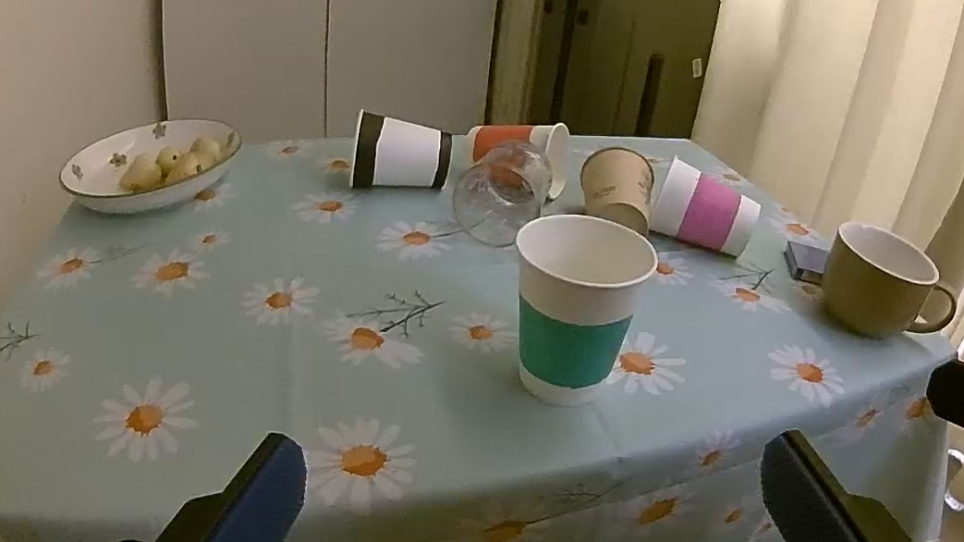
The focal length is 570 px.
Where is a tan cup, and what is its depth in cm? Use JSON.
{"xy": [616, 188], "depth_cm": 47.4}
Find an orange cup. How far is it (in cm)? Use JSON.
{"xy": [493, 138], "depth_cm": 54.4}
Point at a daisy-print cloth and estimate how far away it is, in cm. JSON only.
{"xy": [210, 326], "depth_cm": 33.5}
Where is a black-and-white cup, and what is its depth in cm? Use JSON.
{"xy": [400, 147], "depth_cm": 50.7}
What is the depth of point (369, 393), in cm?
31.3
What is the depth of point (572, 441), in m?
0.304
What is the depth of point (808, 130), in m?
1.125
